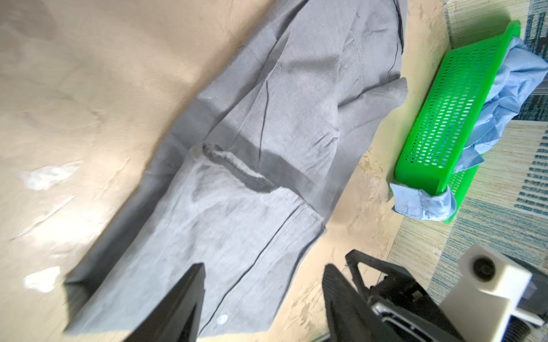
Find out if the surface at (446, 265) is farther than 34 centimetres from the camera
yes
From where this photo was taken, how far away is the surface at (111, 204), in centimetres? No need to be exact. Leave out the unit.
15
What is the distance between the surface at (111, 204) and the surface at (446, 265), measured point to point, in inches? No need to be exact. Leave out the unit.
30
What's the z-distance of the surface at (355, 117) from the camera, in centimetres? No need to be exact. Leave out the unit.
27
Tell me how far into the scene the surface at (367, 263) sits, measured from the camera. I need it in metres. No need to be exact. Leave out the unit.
0.21
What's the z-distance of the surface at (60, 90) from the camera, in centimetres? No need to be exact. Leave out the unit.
12
